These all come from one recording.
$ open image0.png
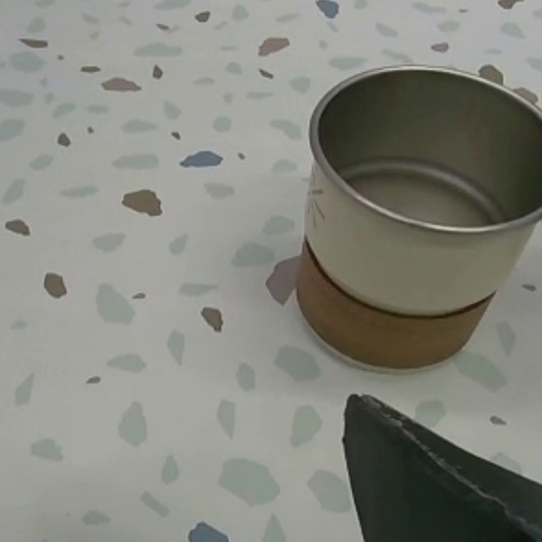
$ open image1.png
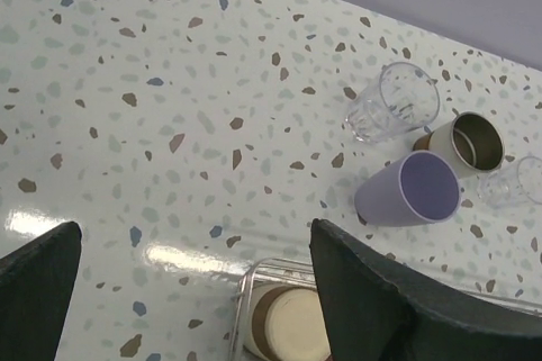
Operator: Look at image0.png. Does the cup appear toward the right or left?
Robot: Right
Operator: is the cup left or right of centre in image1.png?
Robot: Right
